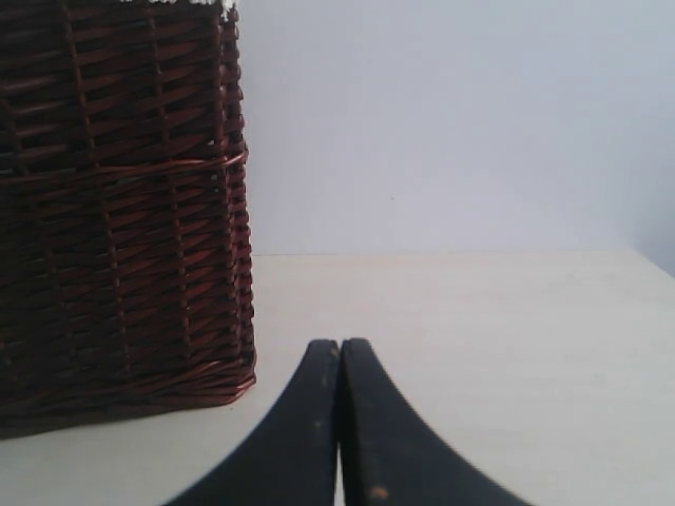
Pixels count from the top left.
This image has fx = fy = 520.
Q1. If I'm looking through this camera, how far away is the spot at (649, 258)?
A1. 68.7 cm

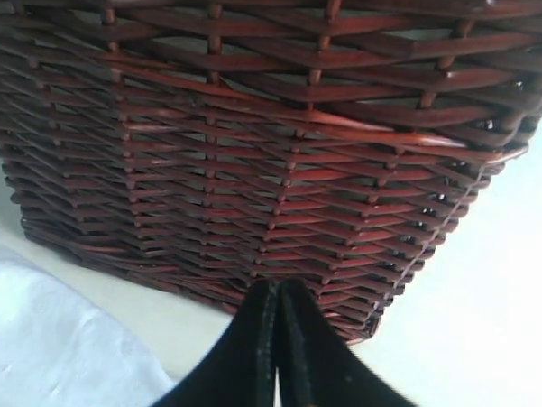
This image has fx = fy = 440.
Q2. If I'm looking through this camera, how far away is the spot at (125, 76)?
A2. 19.7 cm

